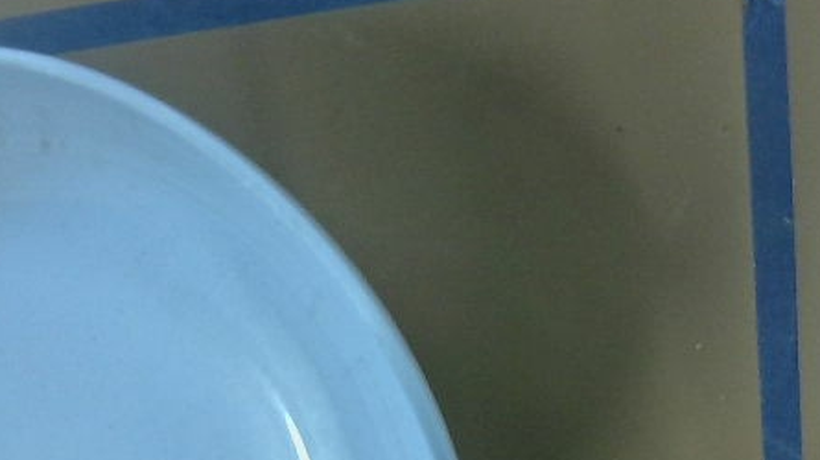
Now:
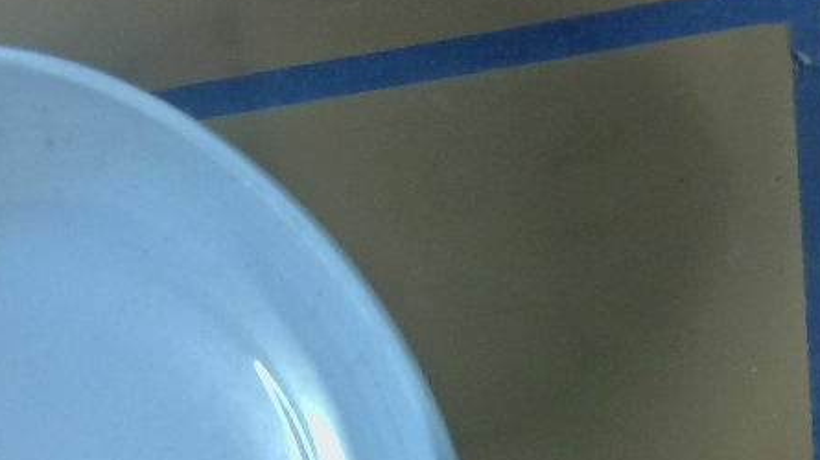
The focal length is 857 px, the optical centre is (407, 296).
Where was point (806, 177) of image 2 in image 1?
[756, 127]
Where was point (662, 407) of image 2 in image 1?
[597, 389]
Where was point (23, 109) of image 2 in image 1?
moved
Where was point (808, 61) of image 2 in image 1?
out of view
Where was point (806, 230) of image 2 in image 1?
[756, 188]
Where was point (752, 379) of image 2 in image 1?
[697, 357]
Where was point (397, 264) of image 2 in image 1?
hidden
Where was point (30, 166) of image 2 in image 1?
moved
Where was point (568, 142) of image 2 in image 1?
[492, 84]
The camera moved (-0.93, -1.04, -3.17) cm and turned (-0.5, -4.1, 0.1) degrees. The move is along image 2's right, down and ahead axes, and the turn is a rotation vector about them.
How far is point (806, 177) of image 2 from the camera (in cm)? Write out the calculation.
Match in image 1: (756, 127)
Lens distortion: small
Without the rotation = (756, 127) rotated by (0.5, 4.1, -0.1) degrees = (830, 113)
Parallax in y = 113 - 177 = -64 px
Pixels from centre = 113 - 296 = -183 px
Depth = (focal length * move down - pixels from centre * move ahead) / parallax = (857 * (-1.04) - (-183) * (-3.17)) / (-64) = (-891.28 - 580.11) / (-64) = -1471.39 / (-64) = 23.0 cm
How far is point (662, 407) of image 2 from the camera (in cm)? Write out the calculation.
Match in image 1: (597, 389)
Lens distortion: small
Without the rotation = (597, 389) rotated by (0.5, 4.1, -0.1) degrees = (662, 383)
Parallax in y = 383 - 407 = -24 px
Pixels from centre = 383 - 296 = 87 px
Depth = (focal length * move down - pixels from centre * move ahead) / parallax = (857 * (-1.04) - 87 * (-3.17)) / (-24) = (-891.28 - (-275.79)) / (-24) = -615.49 / (-24) = 25.6 cm
